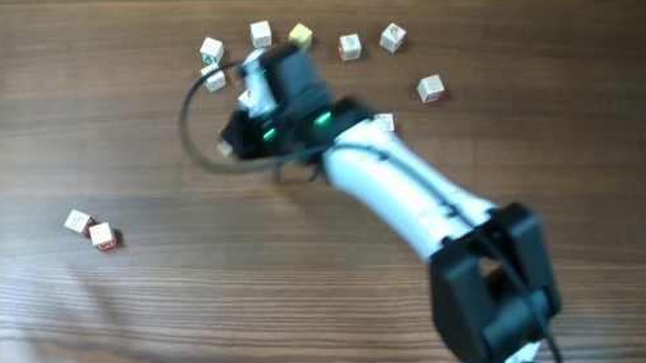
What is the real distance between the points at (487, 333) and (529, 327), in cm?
4.0
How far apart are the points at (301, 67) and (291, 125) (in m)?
0.075
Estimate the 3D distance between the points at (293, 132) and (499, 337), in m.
0.303
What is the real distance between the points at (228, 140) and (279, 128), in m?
0.146
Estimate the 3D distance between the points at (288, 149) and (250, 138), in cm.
6.0
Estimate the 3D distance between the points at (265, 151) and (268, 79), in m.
0.124
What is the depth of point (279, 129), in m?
0.716
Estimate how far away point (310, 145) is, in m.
0.621
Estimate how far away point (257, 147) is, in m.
0.768
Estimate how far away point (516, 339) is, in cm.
50.0
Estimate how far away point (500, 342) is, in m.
0.494
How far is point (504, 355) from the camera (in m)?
0.508
